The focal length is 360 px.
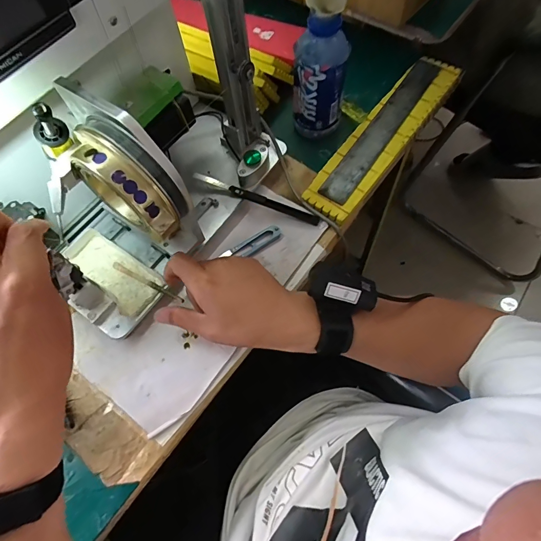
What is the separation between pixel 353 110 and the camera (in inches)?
21.27

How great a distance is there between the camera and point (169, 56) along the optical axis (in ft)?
1.568

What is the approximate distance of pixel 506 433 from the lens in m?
0.249

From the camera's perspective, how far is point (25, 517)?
229 mm

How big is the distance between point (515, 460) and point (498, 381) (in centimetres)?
11.3

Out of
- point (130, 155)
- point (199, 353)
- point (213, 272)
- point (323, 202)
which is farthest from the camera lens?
point (323, 202)

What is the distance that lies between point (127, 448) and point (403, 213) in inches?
40.80

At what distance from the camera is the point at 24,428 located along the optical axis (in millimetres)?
240

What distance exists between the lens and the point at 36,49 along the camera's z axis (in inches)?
12.24

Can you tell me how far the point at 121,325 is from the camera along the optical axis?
0.420 m

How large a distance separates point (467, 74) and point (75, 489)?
0.992 meters

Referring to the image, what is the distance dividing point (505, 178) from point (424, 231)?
290 mm

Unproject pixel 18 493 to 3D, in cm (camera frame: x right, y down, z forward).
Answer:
(-16.1, 14.2, 23.0)

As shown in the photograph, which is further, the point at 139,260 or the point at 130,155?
the point at 139,260

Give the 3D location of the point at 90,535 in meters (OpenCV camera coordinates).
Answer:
(-0.177, 0.260, 0.353)

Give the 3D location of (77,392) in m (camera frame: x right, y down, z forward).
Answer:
(-0.220, 0.139, 0.411)

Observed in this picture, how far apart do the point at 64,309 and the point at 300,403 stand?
349 millimetres

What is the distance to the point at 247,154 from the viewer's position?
47.9cm

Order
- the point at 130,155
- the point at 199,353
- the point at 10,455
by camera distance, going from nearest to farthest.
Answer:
the point at 10,455, the point at 130,155, the point at 199,353

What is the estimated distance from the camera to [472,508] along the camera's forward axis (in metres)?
0.217

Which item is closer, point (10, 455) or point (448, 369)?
point (10, 455)

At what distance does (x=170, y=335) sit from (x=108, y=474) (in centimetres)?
15.2

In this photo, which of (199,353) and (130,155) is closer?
(130,155)
